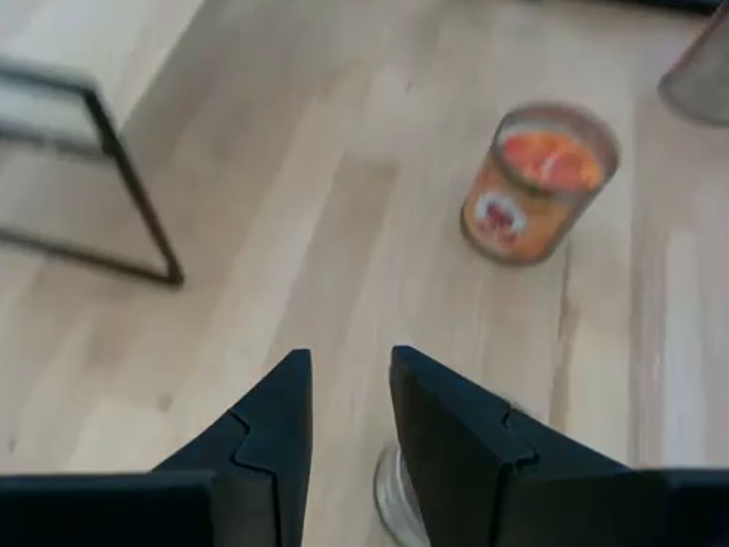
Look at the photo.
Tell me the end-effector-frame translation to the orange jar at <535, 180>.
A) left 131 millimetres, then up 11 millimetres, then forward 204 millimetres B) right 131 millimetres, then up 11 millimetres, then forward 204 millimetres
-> B)
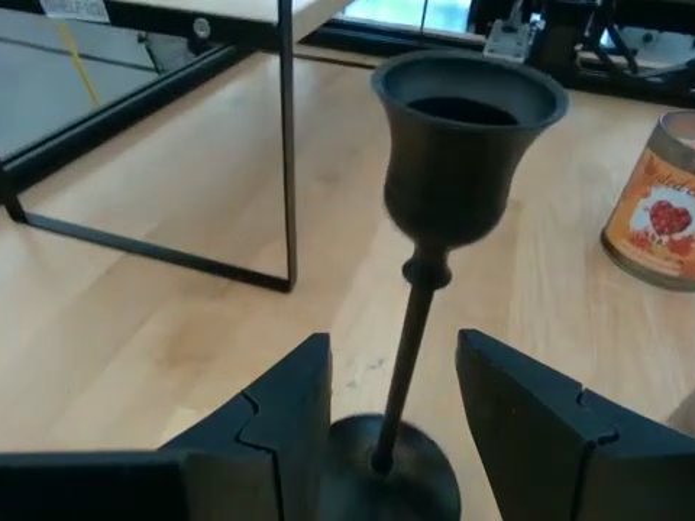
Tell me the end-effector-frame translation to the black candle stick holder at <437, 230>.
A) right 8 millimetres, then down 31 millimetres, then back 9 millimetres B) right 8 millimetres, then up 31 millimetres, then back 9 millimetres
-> B)
